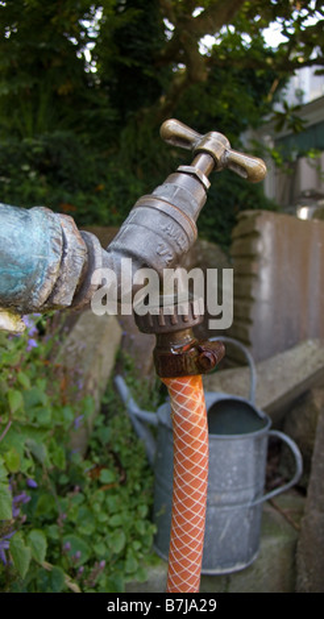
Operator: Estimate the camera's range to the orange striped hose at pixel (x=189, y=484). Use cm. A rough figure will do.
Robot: Roughly 37 cm.
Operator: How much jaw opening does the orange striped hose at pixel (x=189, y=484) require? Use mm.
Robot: Just about 15 mm.
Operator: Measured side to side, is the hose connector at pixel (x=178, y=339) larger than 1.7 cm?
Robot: yes
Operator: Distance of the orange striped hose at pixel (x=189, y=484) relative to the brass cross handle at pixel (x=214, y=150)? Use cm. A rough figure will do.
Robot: My estimate is 18 cm.
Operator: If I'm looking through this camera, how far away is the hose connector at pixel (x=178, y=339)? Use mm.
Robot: 370 mm or so.
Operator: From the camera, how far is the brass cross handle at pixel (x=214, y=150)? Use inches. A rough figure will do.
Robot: Around 15 in.
